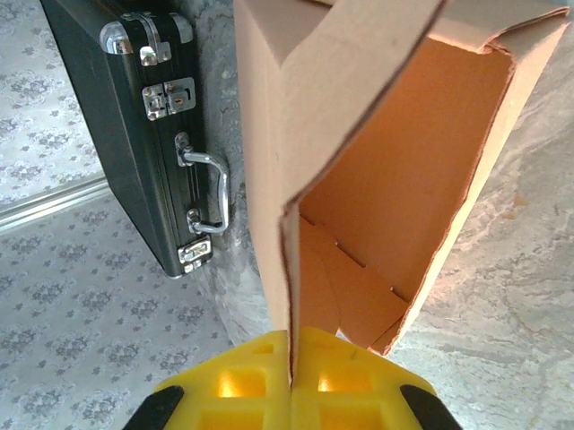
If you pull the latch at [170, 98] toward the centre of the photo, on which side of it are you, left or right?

Right

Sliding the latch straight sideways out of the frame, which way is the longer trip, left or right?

Right

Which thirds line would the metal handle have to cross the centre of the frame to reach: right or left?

Right

